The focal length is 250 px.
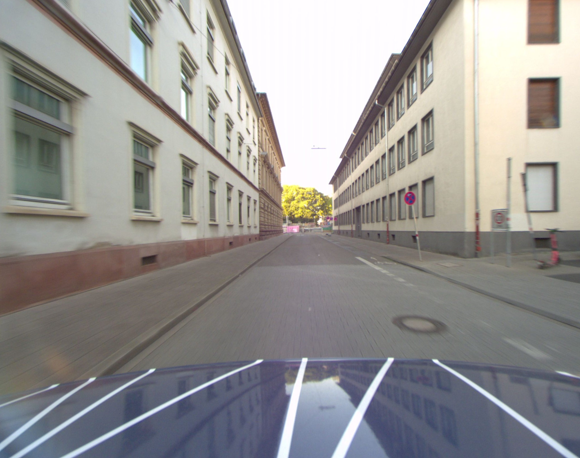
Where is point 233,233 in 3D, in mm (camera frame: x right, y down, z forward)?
(-3817, 290, 17905)

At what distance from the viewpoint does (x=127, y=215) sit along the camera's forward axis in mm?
7323

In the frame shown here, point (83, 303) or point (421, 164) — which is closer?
point (83, 303)

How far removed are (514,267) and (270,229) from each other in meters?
29.0

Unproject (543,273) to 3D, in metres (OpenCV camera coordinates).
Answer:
(7.74, 1.34, 7.23)

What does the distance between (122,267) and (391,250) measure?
570 inches

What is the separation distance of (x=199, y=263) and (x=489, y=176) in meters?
12.6

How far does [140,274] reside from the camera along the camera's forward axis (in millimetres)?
7695

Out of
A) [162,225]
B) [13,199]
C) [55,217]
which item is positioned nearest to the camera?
[13,199]

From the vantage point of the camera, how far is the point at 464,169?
33.0 feet

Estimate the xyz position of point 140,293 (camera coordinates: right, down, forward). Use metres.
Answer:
(-3.53, 1.55, 6.29)

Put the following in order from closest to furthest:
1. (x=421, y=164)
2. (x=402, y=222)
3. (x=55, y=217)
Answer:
(x=55, y=217) → (x=421, y=164) → (x=402, y=222)

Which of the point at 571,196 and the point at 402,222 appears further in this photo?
the point at 402,222

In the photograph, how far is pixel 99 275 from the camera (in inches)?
244

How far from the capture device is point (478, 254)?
9.90 m

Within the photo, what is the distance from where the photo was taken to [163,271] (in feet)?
29.3

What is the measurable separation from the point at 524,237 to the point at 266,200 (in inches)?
1034

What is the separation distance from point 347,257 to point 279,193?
134ft

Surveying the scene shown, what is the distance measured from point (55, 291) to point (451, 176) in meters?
13.6

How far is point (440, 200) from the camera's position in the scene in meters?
11.9

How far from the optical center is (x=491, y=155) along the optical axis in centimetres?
990

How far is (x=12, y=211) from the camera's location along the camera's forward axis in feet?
15.4

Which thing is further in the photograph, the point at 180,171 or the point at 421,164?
the point at 421,164
